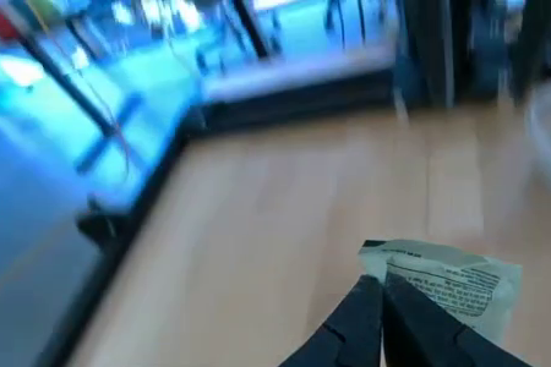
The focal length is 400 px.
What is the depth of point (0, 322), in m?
1.772
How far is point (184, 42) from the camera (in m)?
3.032
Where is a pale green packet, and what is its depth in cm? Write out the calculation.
Location: (469, 281)
Edge pixels: (381, 241), (513, 307)
Apparent size = sqrt((513 - 381)^2 + (307 - 241)^2) = 148 px
Actual size: about 4.3 cm
Depth = focal length * actual size / apparent size = 400 * 4.3 / 148 = 11.6 cm
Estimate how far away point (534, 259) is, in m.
0.293
